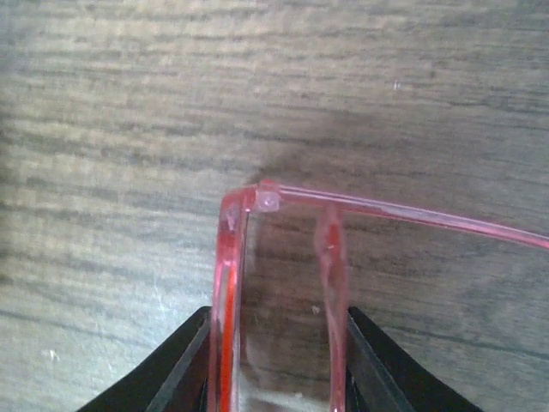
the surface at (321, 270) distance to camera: 10 centimeters
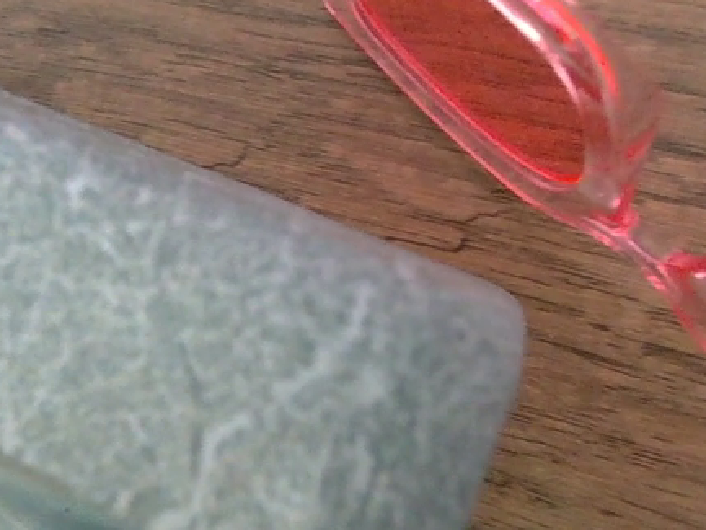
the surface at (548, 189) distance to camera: 10 centimeters
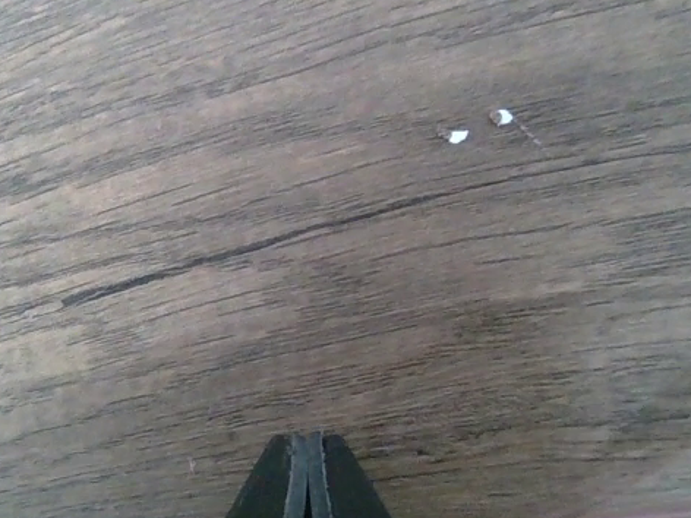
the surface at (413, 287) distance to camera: 10 centimeters
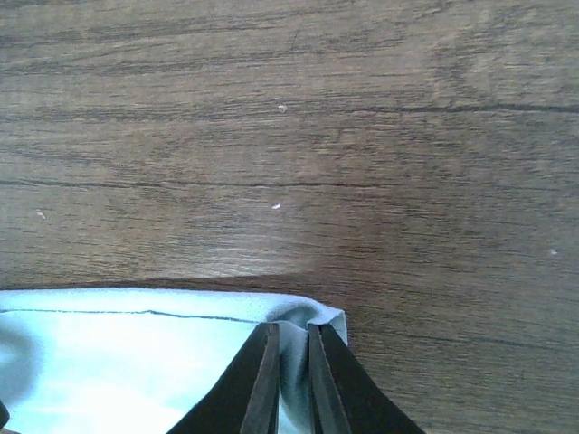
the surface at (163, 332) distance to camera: 11 centimeters
